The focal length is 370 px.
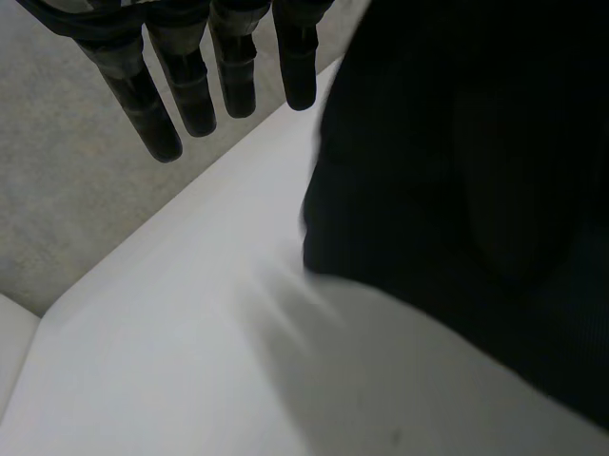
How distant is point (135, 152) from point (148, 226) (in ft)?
0.409

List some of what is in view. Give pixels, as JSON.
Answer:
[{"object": "cloth", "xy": [456, 190]}]

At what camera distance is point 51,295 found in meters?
0.618

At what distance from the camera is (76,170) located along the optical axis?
0.586 m

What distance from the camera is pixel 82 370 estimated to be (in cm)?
38.2

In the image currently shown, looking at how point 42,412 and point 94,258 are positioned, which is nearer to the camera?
point 42,412

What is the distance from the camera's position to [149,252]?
52.0 cm

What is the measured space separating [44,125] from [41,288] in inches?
10.34

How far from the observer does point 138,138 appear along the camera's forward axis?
61.3 centimetres

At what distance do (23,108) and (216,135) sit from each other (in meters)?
0.281

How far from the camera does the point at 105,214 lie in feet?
2.038

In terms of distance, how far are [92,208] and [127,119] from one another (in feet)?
0.516

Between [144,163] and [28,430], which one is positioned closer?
[28,430]

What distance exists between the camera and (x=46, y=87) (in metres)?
0.540

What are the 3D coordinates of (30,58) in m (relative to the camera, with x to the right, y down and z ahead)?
(-0.388, -0.245, 0.524)

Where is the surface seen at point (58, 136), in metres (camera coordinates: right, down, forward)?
(-0.375, -0.145, 0.563)

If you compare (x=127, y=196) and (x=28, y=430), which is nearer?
(x=28, y=430)

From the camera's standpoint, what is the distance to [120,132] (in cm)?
59.7
